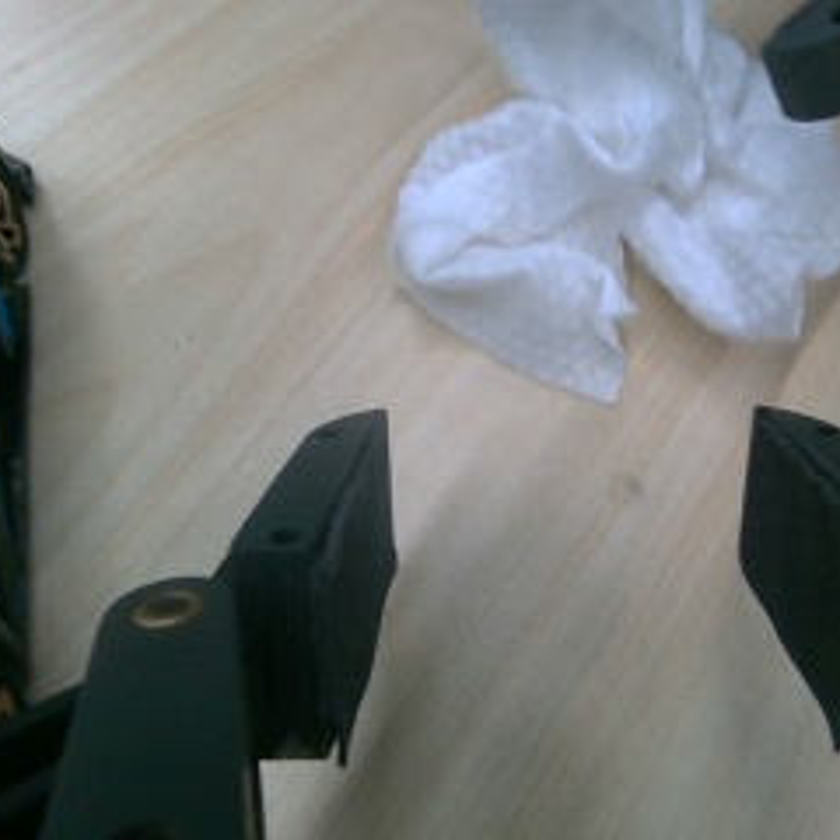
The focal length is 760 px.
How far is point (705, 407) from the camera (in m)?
0.145
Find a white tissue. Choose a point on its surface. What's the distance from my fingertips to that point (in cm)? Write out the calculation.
Where the fingertips would meet: at (562, 470), depth ≈ 11.4 cm
White tissue: at (642, 152), depth ≈ 14.8 cm
Ahead = object depth − fingertip depth = 14.8 − 11.4 = 3.4 cm
Right of the fingertips ≈ 1.9 cm
Down from the fingertips ≈ -6.0 cm
Straight-line distance = √(ahead² + right² + down²) = √(3.4² + 1.9² + (-6.0)²) = 7.2 cm
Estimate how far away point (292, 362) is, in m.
0.142
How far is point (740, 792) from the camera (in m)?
0.117
